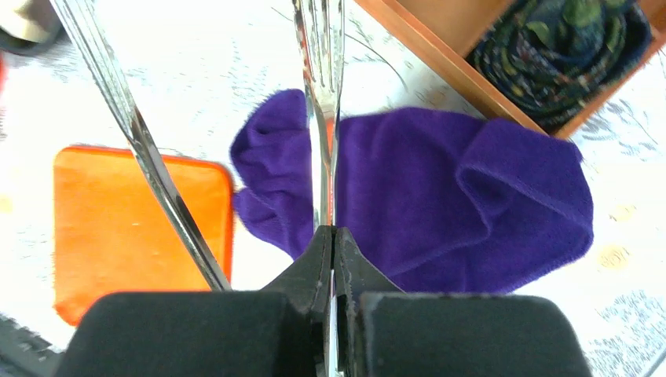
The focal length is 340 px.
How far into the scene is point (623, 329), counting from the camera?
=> 27.5 cm
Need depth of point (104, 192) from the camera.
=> 32.2 cm
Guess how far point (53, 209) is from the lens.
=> 33.2 cm
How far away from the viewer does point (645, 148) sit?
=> 25.5 cm
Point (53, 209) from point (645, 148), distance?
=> 52.3 cm
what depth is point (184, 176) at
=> 30.5 cm
